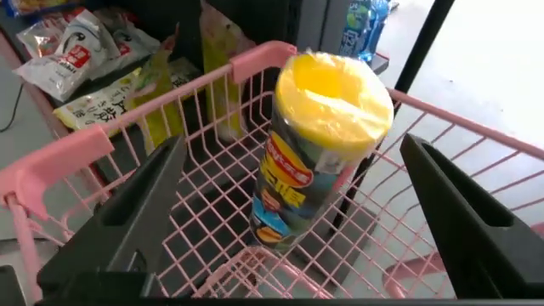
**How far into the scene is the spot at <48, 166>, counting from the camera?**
I'd say 217 mm.

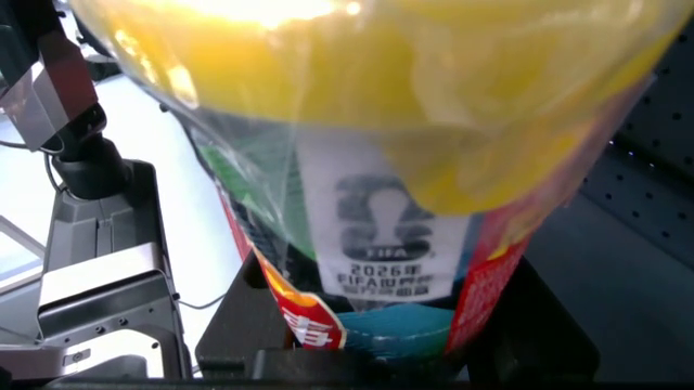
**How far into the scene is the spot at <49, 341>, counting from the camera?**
I'd say 416 mm.

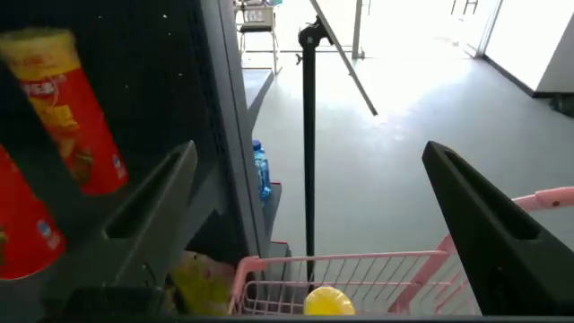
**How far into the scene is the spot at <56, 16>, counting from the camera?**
I'd say 377 mm.

